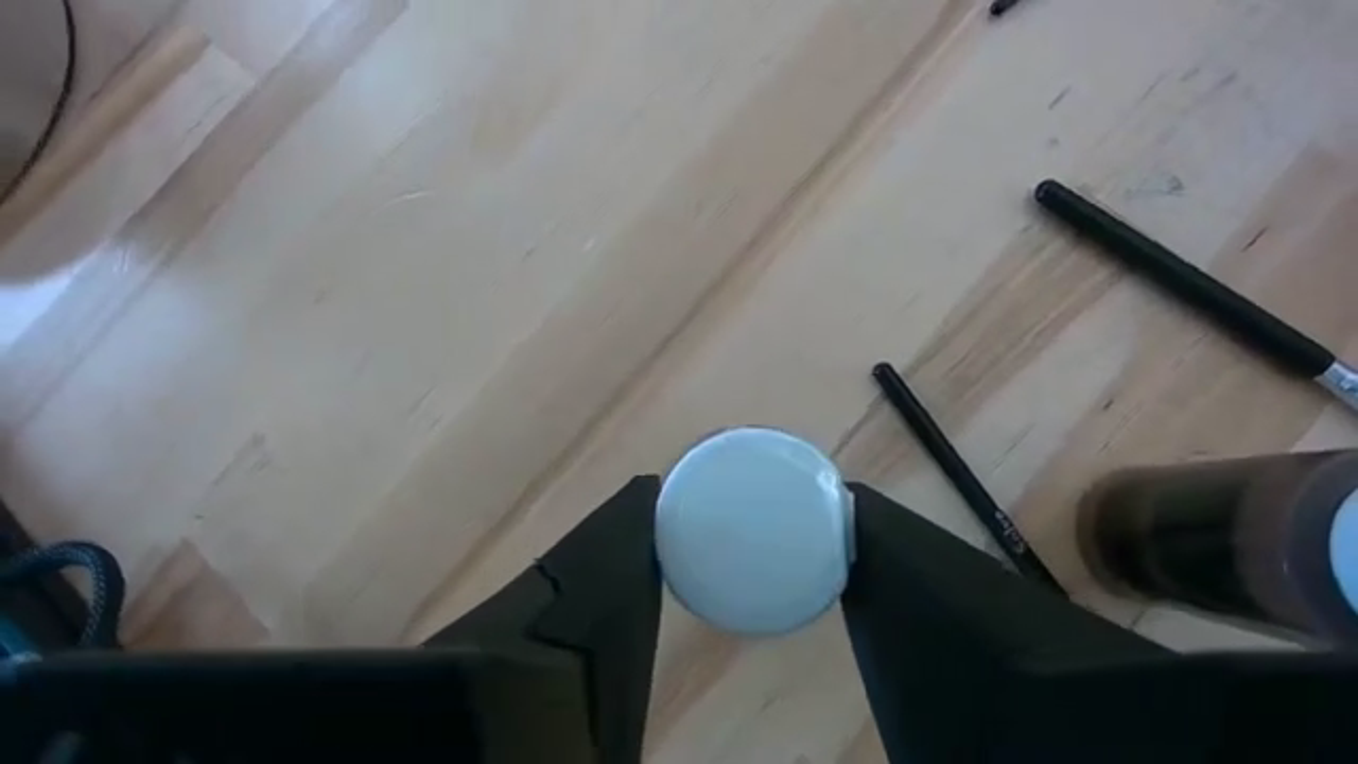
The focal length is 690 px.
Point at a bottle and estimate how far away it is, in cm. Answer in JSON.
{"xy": [752, 529], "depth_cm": 9.1}
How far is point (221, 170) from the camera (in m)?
0.218
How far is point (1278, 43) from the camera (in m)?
0.192
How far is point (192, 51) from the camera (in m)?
0.225
